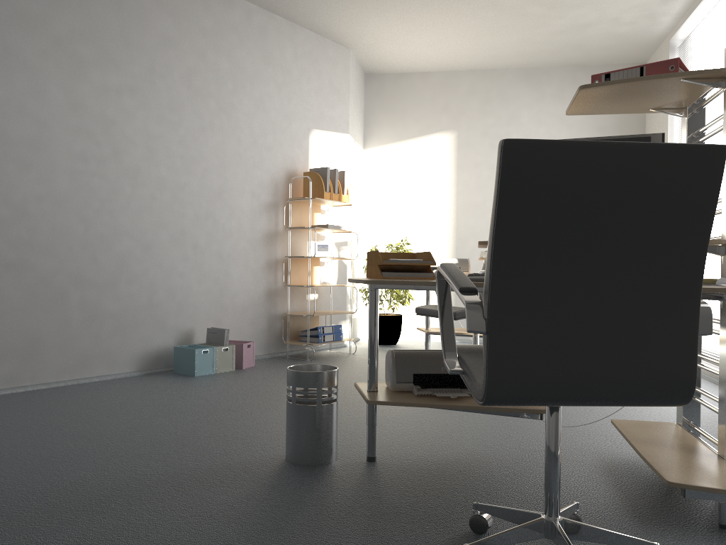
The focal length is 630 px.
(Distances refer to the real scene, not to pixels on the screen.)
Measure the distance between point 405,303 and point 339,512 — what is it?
456 cm

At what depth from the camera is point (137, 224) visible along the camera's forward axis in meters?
4.44

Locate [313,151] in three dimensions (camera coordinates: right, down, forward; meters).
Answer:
(-0.47, -1.14, 5.90)

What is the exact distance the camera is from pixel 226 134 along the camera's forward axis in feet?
16.7

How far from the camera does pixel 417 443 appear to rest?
9.15 feet

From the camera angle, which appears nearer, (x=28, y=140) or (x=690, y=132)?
(x=690, y=132)

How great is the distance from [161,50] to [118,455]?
10.4 ft

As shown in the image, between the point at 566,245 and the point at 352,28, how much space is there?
16.2 feet

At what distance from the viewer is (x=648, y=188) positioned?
4.42 feet

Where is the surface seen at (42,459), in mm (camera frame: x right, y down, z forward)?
(-1262, 736, 2478)

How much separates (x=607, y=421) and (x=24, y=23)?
13.4 feet

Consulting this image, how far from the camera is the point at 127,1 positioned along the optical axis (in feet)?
14.3

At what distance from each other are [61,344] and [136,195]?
3.72 feet

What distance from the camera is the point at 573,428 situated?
3.12 m

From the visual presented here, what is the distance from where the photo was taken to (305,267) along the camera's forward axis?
5.75m

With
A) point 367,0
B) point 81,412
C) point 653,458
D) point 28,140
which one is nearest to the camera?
point 653,458

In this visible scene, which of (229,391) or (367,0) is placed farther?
(367,0)

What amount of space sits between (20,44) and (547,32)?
4354 millimetres

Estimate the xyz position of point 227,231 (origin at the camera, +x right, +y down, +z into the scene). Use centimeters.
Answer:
(-110, -33, 510)

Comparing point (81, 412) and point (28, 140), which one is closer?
point (81, 412)

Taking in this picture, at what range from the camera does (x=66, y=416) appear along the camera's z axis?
10.5 feet

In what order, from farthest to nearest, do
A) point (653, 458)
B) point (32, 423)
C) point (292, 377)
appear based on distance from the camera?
point (32, 423), point (292, 377), point (653, 458)

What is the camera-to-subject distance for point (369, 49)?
20.7ft
